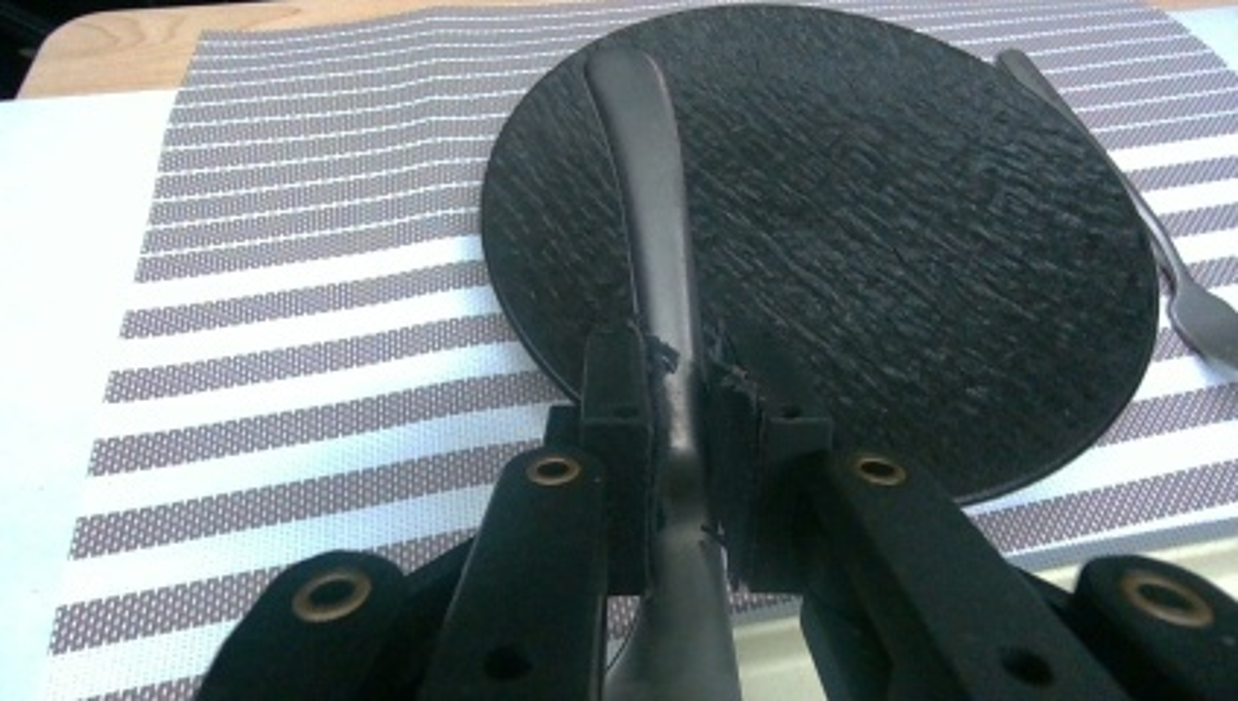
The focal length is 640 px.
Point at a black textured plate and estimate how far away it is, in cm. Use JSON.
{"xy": [918, 235], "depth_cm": 21.2}
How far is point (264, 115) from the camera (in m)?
0.25
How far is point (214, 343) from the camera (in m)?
0.20
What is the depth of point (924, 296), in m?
0.20
